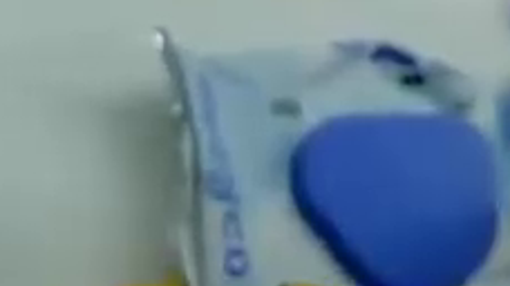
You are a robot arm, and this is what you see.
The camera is 12.4 centimetres above the table.
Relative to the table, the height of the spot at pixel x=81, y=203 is 0.0 centimetres.
